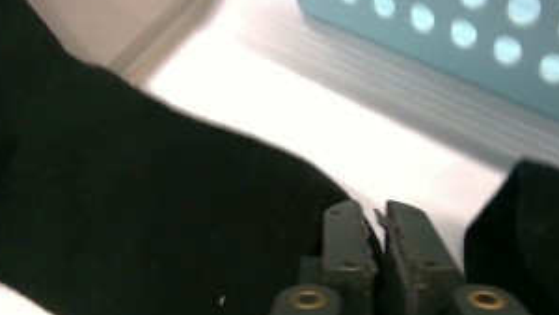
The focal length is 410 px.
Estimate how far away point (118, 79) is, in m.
0.157
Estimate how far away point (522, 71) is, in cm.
12.8
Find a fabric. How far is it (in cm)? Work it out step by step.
Pixel: (140, 217)
Edge pixels: (27, 294), (145, 98)
Apparent span = sqrt((145 - 27)**2 + (294 - 98)**2) = 229 px
Actual span ~ 7.7 cm
Depth = focal length * actual span / apparent span = 410 * 7.7 / 229 = 13.8 cm
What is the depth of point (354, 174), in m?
0.136
